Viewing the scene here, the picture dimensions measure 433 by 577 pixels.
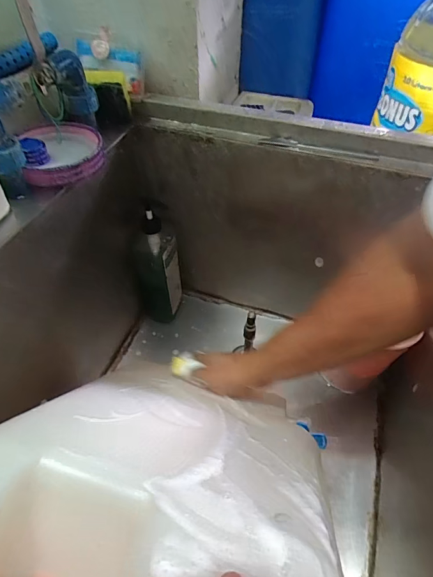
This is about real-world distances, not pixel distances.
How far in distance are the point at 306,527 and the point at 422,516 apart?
0.43 m

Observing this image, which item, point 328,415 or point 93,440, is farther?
point 328,415

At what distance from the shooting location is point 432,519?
558mm

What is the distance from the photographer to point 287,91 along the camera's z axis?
839 millimetres

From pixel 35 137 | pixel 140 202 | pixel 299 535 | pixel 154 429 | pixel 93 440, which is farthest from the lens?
pixel 140 202

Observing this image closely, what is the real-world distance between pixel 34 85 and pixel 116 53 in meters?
0.19

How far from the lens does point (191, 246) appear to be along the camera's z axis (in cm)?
76.6

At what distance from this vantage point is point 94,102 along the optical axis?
0.53 m

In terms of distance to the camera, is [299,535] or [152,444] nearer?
[299,535]

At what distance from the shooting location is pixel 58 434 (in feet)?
1.03

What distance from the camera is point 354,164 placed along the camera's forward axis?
515 mm

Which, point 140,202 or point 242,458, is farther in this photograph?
point 140,202

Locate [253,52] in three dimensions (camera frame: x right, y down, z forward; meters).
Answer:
(0.075, -0.484, 0.749)

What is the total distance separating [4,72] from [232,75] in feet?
1.45

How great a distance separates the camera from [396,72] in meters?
0.66

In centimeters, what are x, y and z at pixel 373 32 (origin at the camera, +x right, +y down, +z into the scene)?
(33.1, -54.1, 77.2)

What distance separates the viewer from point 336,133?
522mm

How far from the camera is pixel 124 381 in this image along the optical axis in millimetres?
485

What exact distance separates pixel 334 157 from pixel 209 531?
1.570 ft

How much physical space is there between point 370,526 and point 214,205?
584mm

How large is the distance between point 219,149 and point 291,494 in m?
0.48

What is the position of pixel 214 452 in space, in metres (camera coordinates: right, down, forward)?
(-0.001, 0.148, 0.330)

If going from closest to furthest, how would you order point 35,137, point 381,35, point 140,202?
point 35,137
point 140,202
point 381,35
